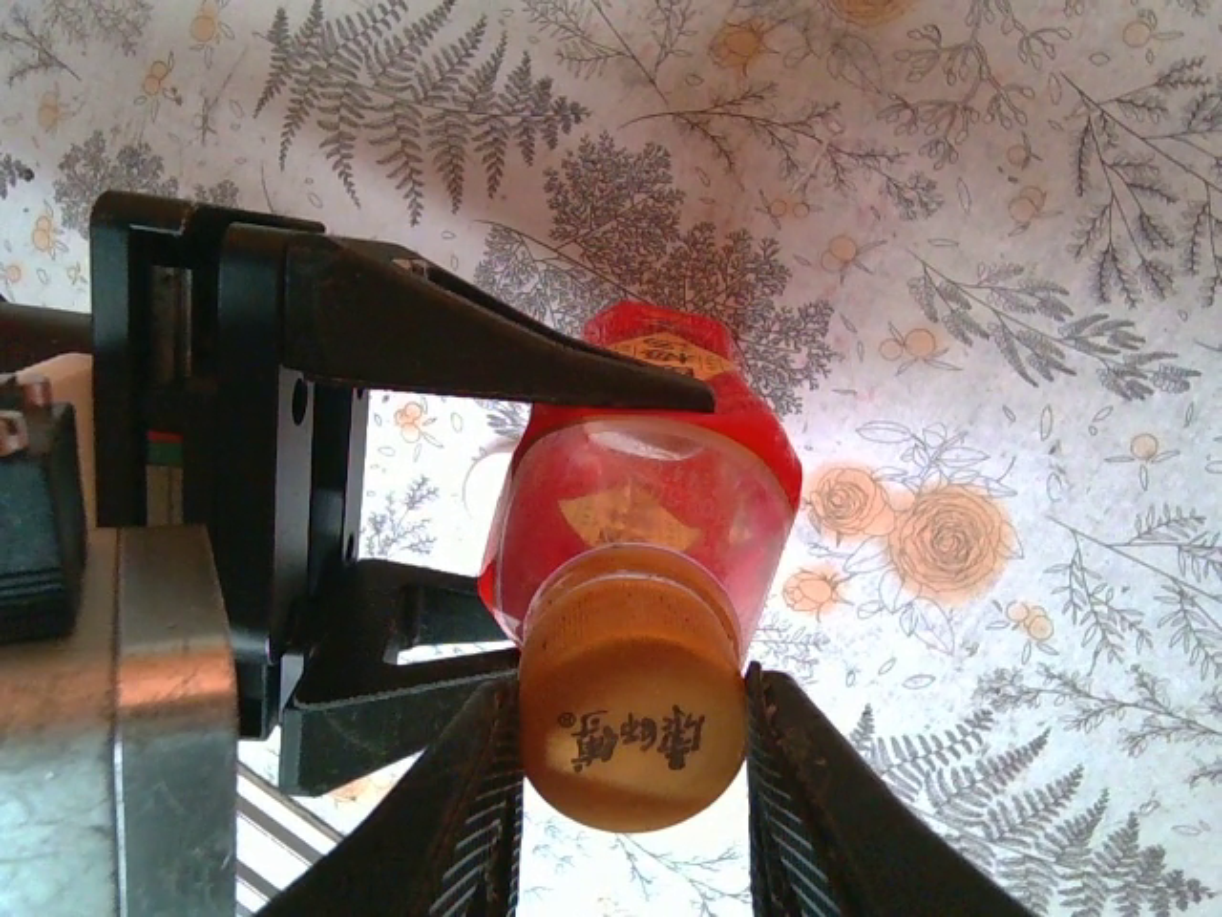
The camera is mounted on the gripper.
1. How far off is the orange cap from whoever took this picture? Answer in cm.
8.8
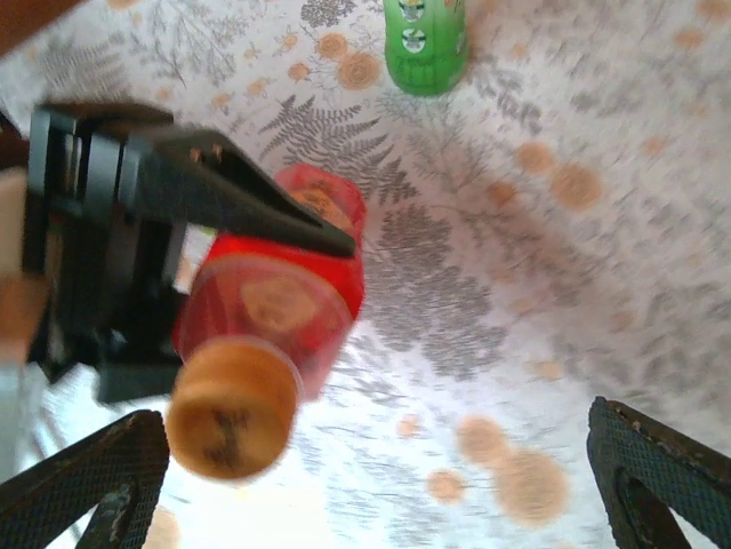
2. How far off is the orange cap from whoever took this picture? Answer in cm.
10.2
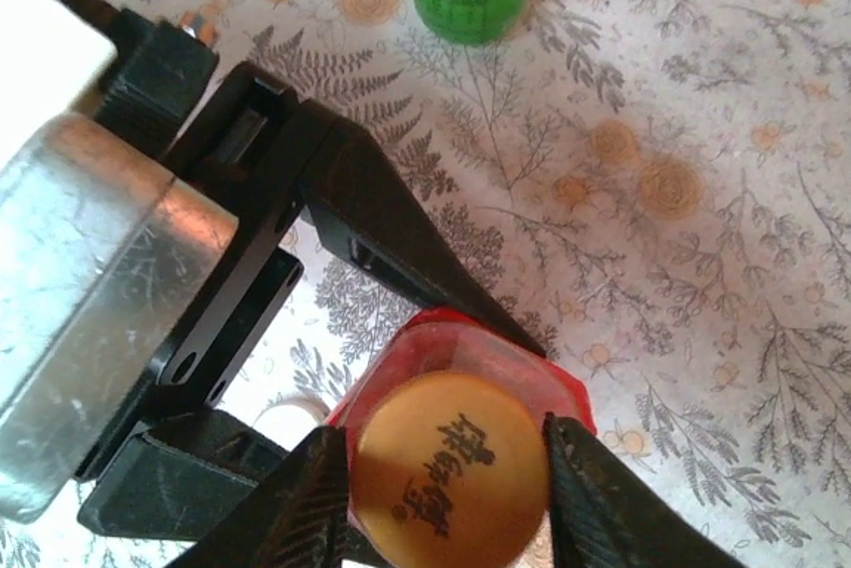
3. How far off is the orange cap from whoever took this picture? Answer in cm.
8.8
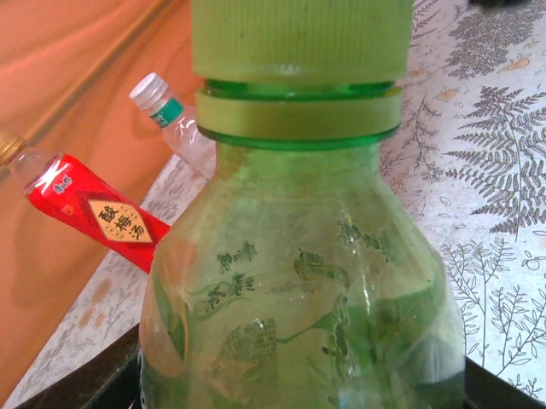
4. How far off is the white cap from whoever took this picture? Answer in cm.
35.2
